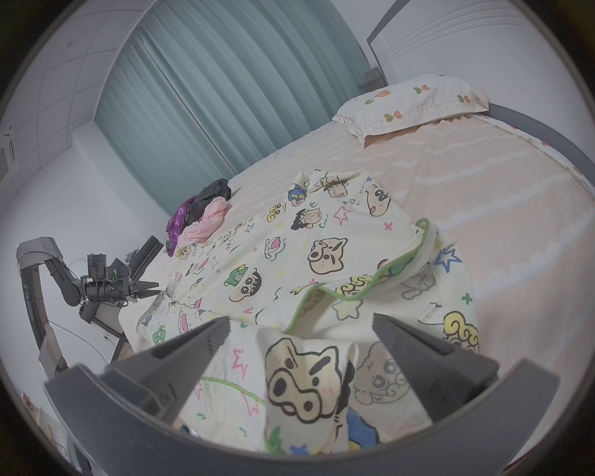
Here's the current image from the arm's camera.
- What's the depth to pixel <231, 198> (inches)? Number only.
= 28.1
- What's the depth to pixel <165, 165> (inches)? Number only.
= 64.0
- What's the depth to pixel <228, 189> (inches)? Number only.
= 29.2
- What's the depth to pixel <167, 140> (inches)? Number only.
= 54.8
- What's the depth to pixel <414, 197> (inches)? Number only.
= 6.6
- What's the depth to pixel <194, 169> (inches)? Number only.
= 65.6
